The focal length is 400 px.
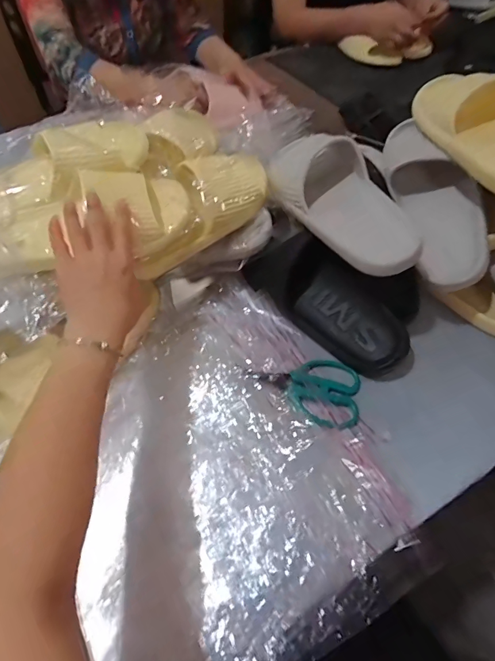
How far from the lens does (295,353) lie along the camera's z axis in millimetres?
526

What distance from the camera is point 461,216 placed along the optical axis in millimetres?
475

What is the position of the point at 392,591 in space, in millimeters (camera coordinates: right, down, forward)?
(129, 232, 387)

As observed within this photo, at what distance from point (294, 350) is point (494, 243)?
0.279 meters

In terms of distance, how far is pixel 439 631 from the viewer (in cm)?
100.1

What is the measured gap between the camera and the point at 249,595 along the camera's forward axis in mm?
379

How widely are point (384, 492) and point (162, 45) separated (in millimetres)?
1172

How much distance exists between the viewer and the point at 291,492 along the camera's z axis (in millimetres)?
423

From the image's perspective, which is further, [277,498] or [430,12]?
[430,12]

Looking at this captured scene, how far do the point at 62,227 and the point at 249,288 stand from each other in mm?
268

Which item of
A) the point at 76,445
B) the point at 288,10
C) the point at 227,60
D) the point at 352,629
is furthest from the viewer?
the point at 288,10

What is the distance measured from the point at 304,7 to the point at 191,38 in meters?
0.343

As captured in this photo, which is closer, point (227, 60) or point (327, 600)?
point (327, 600)

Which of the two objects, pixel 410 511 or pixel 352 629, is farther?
pixel 410 511

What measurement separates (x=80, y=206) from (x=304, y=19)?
41.47 inches

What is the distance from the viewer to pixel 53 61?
78.8 cm

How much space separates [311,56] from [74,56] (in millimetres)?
629

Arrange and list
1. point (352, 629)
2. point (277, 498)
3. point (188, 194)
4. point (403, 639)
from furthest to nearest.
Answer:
point (403, 639)
point (188, 194)
point (277, 498)
point (352, 629)

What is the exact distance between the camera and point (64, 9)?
80.3 centimetres

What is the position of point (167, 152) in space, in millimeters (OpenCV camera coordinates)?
(-103, -230, 486)

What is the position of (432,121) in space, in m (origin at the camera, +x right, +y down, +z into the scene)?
(0.235, -0.268, 0.495)

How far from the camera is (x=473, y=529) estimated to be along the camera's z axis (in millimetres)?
1222

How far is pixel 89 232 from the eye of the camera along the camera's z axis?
0.390 meters
